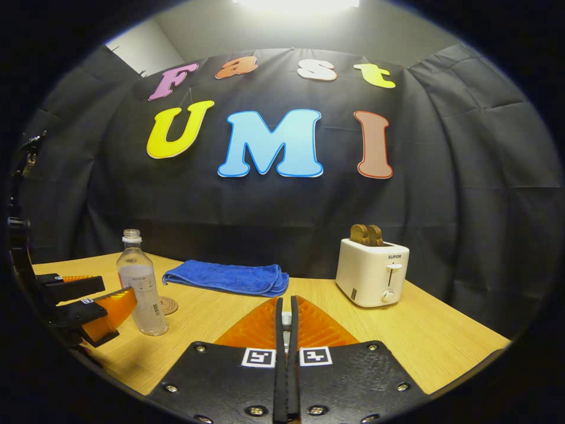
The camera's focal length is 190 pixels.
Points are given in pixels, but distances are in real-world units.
[INFO] the spot at pixel 384,160 to the spot at pixel 160,110 dist: 98.0 cm
[INFO] true distance the spot at pixel 394,174 to the spot at pixel 411,235: 25.7 cm
[INFO] the spot at pixel 384,160 depth estimate: 56.7 cm
[INFO] the spot at pixel 316,197 depth value: 56.3 cm
[INFO] sensor-to-spot at pixel 236,154 distance: 57.6 cm
[INFO] the spot at pixel 160,110 depth value: 60.9 cm
[INFO] line length the spot at pixel 316,197 to the spot at pixel 236,154: 30.2 cm
[INFO] the spot at pixel 411,235 observed depth: 54.9 cm
